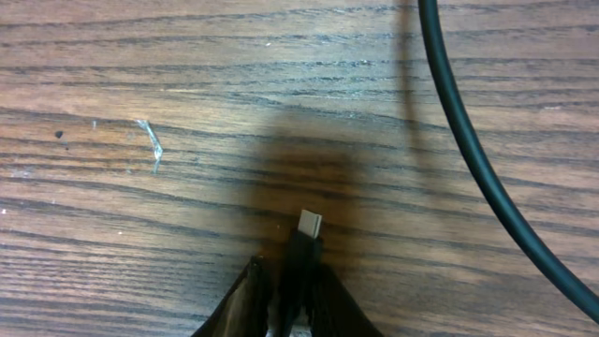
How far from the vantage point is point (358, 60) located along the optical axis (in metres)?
0.094

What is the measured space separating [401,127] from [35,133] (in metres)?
0.121

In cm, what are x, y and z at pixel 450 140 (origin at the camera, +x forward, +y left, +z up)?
(9.4, -4.8, 0.8)

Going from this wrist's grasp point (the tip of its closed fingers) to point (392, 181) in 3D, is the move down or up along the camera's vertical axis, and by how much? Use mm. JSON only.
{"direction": "up", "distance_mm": 30}

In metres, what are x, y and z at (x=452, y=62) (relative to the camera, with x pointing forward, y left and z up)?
(0.093, -0.048, 0.032)

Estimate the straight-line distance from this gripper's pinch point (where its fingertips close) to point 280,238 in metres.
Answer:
0.013

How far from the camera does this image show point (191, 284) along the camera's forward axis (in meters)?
0.100

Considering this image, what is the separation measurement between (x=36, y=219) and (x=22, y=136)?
1.12 inches

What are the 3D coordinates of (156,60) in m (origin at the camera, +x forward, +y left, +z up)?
(0.098, 0.045, 0.035)

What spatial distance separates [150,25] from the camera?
0.097 meters

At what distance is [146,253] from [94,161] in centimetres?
3.5

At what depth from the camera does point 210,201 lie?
0.324ft

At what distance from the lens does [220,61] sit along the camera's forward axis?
0.317 ft

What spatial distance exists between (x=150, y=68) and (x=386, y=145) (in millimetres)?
80

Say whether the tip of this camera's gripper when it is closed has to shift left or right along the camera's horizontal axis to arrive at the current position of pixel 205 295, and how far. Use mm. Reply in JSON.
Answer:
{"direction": "left", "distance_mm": 30}

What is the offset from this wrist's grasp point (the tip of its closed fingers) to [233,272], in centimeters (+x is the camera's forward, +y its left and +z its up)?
(0.4, 2.1, 0.0)

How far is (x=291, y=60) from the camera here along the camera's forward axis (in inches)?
3.75

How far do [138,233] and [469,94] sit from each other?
0.115 m

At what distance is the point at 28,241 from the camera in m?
0.103

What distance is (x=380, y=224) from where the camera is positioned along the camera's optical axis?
0.096 m

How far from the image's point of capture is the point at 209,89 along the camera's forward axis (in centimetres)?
9.7

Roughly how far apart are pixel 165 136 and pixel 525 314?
128mm
